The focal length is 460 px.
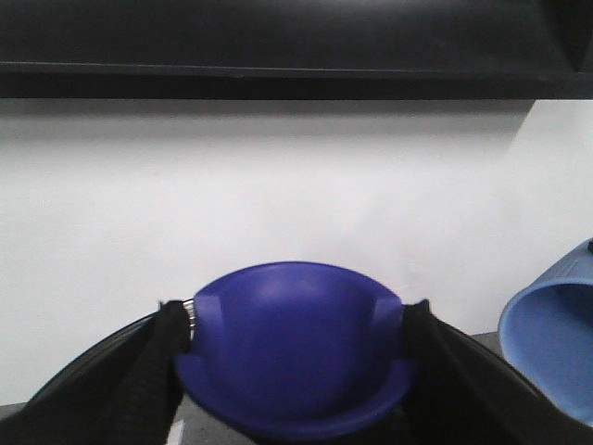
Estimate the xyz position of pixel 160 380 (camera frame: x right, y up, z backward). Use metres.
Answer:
(-0.028, -0.036, -0.093)

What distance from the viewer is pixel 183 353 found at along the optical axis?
0.11 metres

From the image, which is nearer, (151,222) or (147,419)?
(147,419)

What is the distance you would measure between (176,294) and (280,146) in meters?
0.17

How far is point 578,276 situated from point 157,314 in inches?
7.64

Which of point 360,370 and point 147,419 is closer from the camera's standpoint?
point 147,419

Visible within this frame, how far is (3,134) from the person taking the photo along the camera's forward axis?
34.3cm

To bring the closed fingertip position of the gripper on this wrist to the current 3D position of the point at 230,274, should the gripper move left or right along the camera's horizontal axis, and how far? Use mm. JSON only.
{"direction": "left", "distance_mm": 18}

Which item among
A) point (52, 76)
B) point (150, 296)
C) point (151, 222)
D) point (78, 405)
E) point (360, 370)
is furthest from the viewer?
point (150, 296)

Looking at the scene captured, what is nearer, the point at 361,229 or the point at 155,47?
the point at 155,47

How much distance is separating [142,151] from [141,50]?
9.9 cm

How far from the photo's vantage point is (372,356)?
0.11m

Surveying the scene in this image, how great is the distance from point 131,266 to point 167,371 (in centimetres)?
33.6

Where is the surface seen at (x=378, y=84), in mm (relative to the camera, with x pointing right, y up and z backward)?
(60, 88, -339)

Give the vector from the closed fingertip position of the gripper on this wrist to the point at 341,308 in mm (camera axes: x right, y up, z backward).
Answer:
(13, 4, -12)

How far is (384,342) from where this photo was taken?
4.46 inches

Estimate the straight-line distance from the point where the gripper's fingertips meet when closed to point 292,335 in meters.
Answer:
0.007

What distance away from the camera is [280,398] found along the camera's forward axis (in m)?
0.11

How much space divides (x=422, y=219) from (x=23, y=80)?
0.37m

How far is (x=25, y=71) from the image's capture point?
277 mm

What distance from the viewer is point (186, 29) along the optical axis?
0.31m

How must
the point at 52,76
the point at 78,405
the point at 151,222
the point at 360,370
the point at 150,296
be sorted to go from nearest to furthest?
1. the point at 78,405
2. the point at 360,370
3. the point at 52,76
4. the point at 151,222
5. the point at 150,296

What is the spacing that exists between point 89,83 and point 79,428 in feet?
0.90

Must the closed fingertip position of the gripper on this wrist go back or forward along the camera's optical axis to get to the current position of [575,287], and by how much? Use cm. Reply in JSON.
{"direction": "forward", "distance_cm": 13.5}

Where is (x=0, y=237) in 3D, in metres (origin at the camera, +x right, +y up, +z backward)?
(-0.238, -0.027, -0.371)

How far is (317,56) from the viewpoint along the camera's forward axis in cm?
32.8

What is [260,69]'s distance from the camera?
1.011ft
